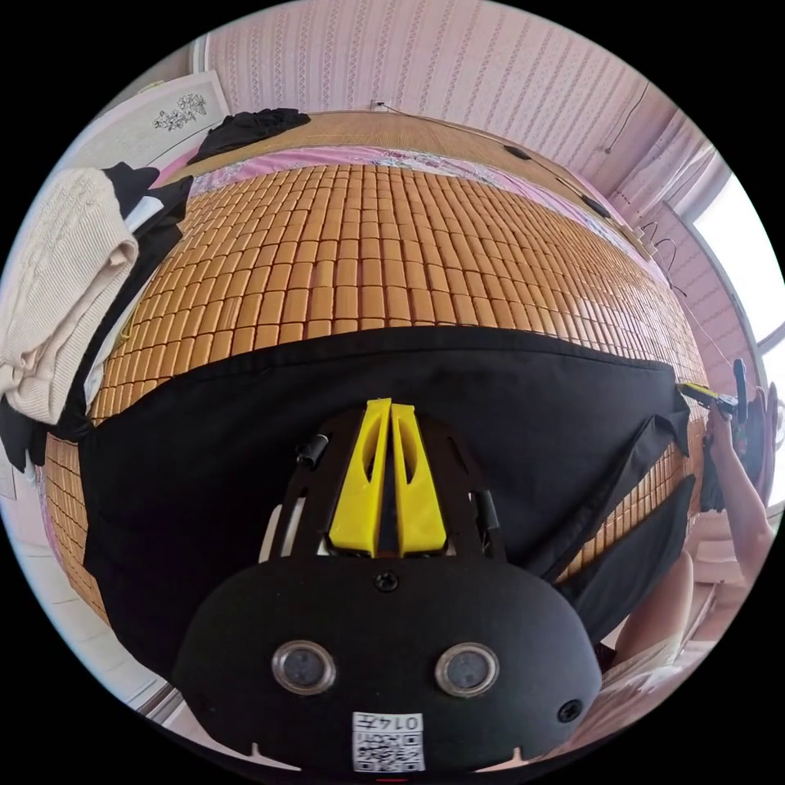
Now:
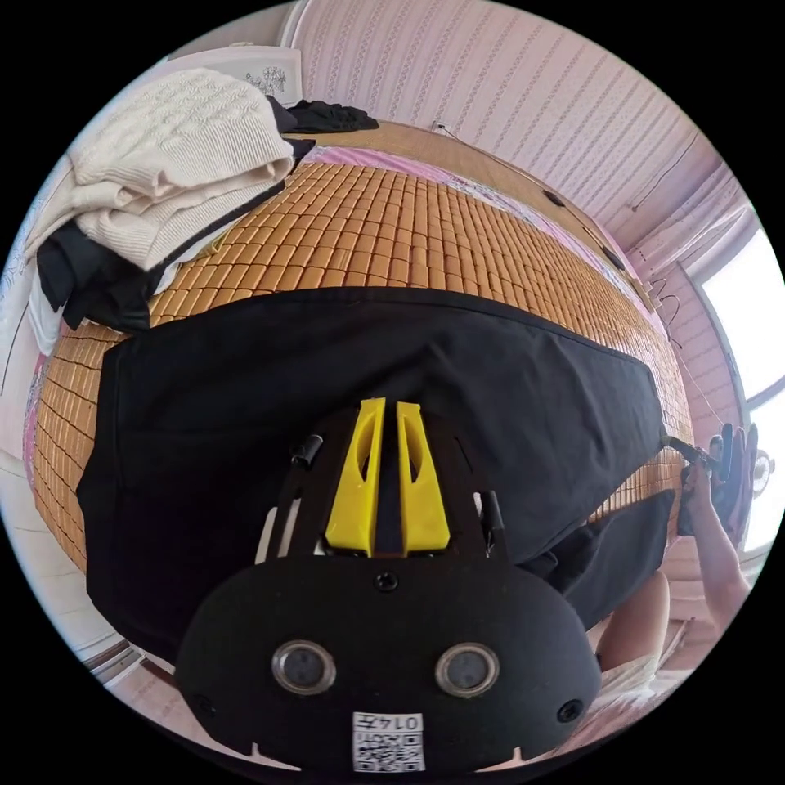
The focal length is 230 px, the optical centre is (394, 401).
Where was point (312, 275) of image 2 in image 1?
[202, 344]
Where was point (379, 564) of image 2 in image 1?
on the gripper
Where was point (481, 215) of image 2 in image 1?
[420, 188]
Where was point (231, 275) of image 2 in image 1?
[139, 363]
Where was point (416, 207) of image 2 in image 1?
[331, 202]
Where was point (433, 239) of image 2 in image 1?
[350, 236]
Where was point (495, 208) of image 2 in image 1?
[441, 175]
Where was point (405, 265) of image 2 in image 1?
[304, 293]
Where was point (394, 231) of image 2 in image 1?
[296, 247]
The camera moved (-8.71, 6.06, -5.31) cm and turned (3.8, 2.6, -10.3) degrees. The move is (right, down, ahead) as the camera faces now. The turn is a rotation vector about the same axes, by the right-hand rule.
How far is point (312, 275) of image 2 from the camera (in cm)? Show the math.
Same point in image 1: (202, 344)
Lens distortion: too large to triangulate
Estimated depth: about 21.5 cm
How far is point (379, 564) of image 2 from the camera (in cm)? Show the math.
Same point in image 1: it moves with the camera, so can't triangulate
Estimated depth: about 4.9 cm
